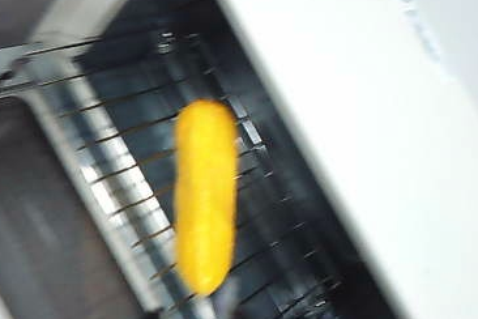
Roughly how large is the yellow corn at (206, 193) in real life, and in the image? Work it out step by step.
Physical size ≈ 12.8 cm
Endpoints: (206, 100), (206, 294)
Size in the image = 294 - 100 = 194 px
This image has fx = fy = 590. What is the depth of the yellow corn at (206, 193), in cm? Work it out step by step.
Depth = focal length × physical size / size in the image = 590 × 12.8 / 194 = 38.9 cm
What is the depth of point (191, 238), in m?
0.358
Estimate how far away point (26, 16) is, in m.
0.464
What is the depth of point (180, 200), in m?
0.374
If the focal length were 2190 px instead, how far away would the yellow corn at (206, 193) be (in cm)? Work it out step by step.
Depth = focal length × physical size / size in the image = 2190 × 12.8 / 194 = 144.5 cm
